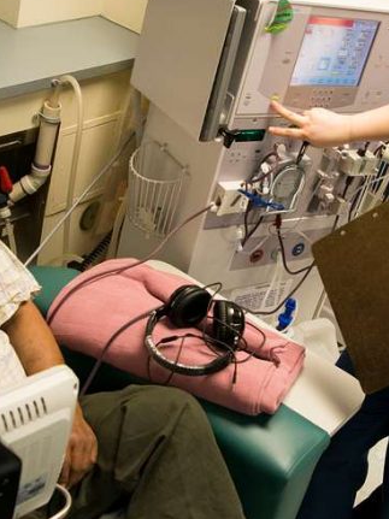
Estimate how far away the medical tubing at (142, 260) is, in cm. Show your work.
Endpoints: (48, 312), (217, 206)
Real size ≈ 42.1 cm
Size in the image = √((217 - 48)² + (312 - 206)²) = 199 px
Focal length ≈ 770 px
Distance from the camera = focal length · real size / size in the image = 770 · 42.1 / 199 = 162.9 cm
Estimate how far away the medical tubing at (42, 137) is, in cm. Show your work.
Endpoints: (60, 82), (13, 204)
Real size ≈ 35.2 cm
Size in the image = √((60 - 13)² + (204 - 82)²) = 131 px
Distance from the camera = focal length · real size / size in the image = 770 · 35.2 / 131 = 206.9 cm
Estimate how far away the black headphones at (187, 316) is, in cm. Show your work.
Endpoints: (144, 330), (244, 330)
Real size ≈ 20.1 cm
Size in the image = 244 - 144 = 100 px
Distance from the camera = focal length · real size / size in the image = 770 · 20.1 / 100 = 154.8 cm
